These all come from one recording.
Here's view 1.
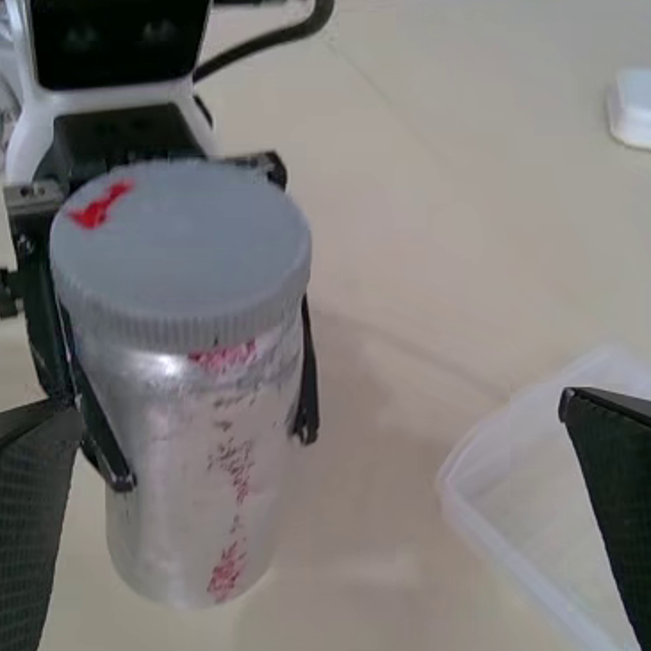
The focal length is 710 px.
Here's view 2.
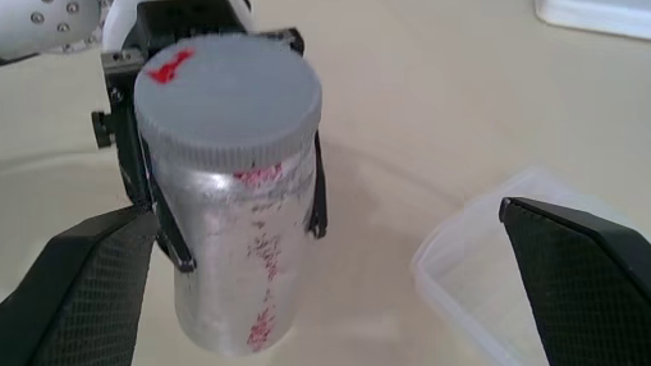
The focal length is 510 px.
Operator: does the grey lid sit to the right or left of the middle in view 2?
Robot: left
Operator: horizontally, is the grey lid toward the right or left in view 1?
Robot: left
